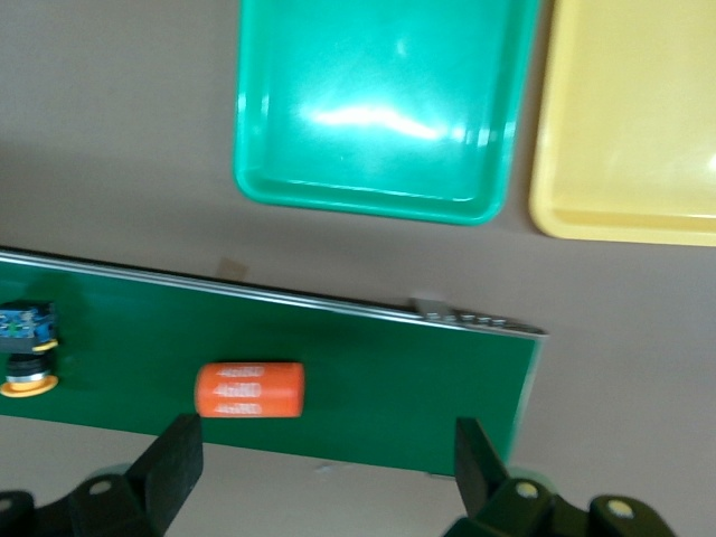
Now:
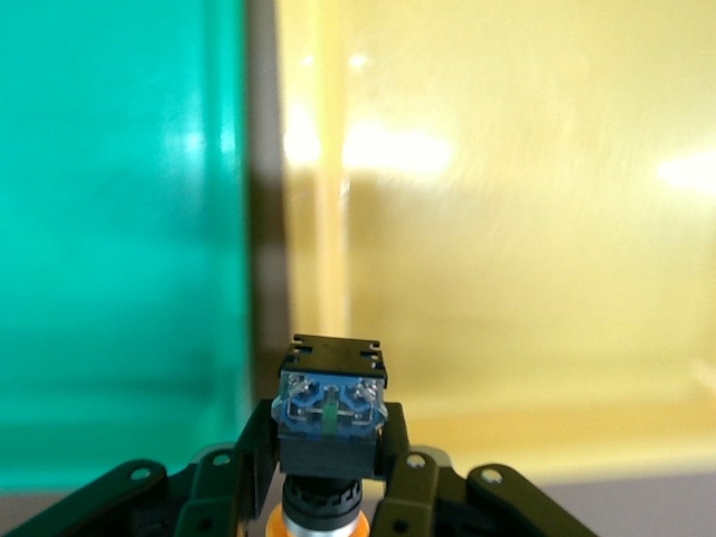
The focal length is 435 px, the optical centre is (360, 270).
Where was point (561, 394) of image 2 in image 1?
[659, 211]
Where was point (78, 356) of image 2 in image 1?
[413, 159]
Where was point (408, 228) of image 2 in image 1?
[590, 106]
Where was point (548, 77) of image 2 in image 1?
[676, 27]
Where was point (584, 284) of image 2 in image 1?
[681, 146]
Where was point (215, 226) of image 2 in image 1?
[495, 95]
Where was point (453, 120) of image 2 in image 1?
[622, 48]
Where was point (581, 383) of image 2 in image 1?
[672, 206]
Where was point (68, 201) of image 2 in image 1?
[426, 76]
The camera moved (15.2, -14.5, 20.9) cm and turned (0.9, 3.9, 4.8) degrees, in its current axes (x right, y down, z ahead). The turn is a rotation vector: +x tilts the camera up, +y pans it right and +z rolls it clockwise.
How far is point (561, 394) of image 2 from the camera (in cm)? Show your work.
Match in image 1: (659, 211)
Lens distortion: small
With the camera's turn undone = (659, 211) rotated by (-0.9, -3.9, -4.8) degrees = (611, 198)
Disparity in y = 198 - 394 = -196 px
Pixels from centre = 198 - 270 = -72 px
Depth = (focal length · move down - pixels from centre · move ahead) / disparity = (435 · (-14.5) - (-72) · 20.9) / (-196) = (-6307.5 - (-1504.8)) / (-196) = -4802.7 / (-196) = 24.5 cm
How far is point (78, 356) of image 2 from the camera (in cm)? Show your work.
Match in image 1: (413, 159)
Lens distortion: small
With the camera's turn undone = (413, 159) rotated by (-0.9, -3.9, -4.8) degrees = (374, 164)
Disparity in x = 374 - 78 = 296 px
Pixels from centre = 374 - 360 = 14 px
Depth = (focal length · move right - pixels from centre · move ahead) / disparity = (435 · 15.2 - 14 · 20.9) / 296 = (6612 - 292.6) / 296 = 6319.4 / 296 = 21.3 cm
